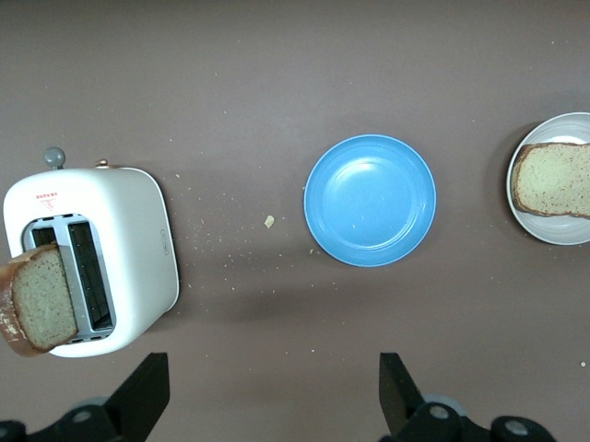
Operator: To get to the plate seen at [370, 200], which way along the depth axis does the top bread slice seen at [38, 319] move, closer to the camera or farther from it?
Robot: farther
Operator: To place the toaster at the plate seen at [370, 200], which direction across the image would it travel, left or right?
Robot: right
Operator: Would the plate seen at [370, 200] turn out narrow enough for fingers spreading to 40 cm? Write 1 for yes and 0 for no.
Robot: 1
Operator: Toward which side of the frame must the plate seen at [370, 200] be moved to get to the top bread slice? Say left or right.
Robot: left
